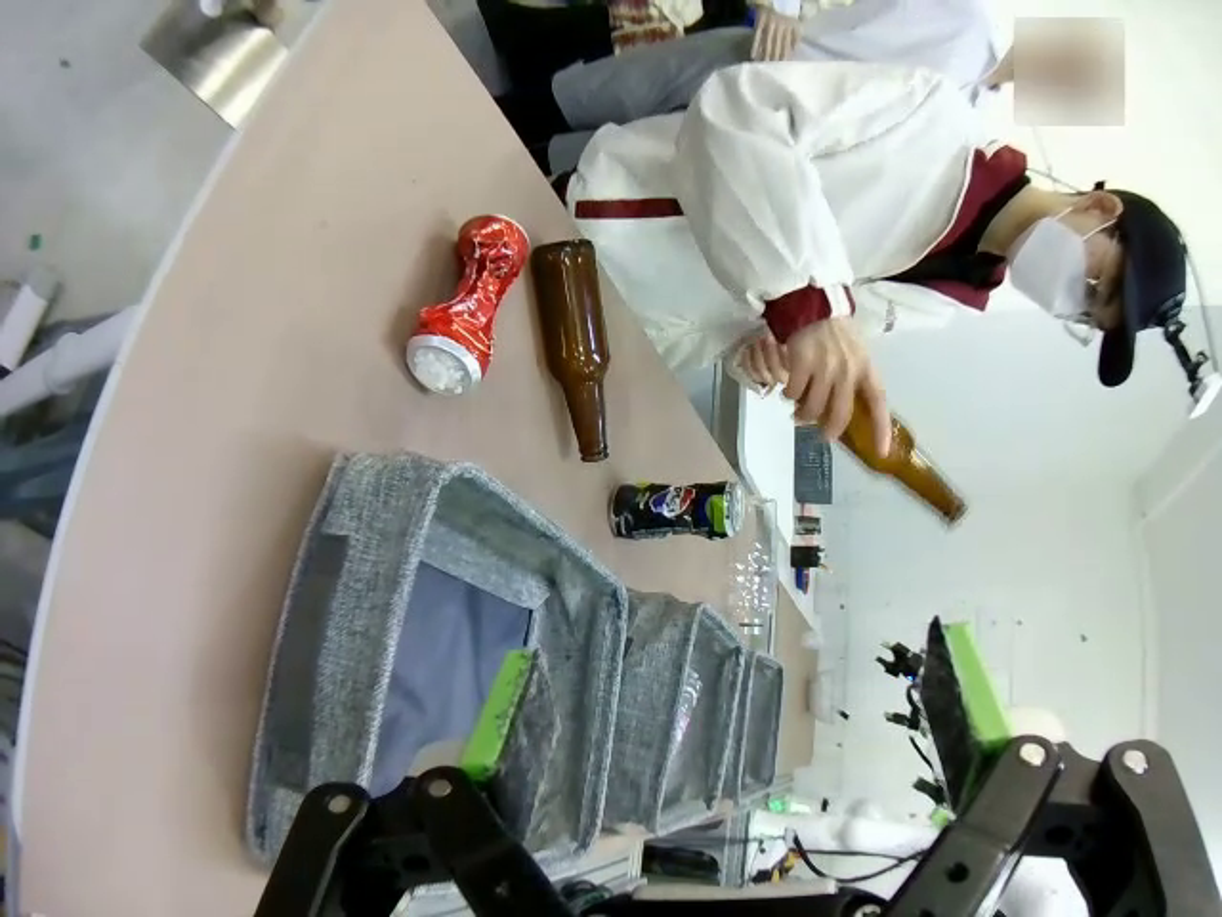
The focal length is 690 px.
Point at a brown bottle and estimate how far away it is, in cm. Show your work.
Pixel: (562, 266)
Edges: (560, 243), (592, 461)
Size in the image = √((592 − 560)² + (461 − 243)²) = 220 px
True size ≈ 19.1 cm
Depth = focal length × true size / size in the image = 690 × 19.1 / 220 = 59.9 cm
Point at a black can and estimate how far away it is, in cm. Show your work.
Pixel: (646, 511)
Edges: (610, 510), (743, 510)
Size in the image = 743 − 610 = 133 px
True size ≈ 13.6 cm
Depth = focal length × true size / size in the image = 690 × 13.6 / 133 = 70.6 cm
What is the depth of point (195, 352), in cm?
28.3
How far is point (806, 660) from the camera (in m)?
2.532
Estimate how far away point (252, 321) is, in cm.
31.6
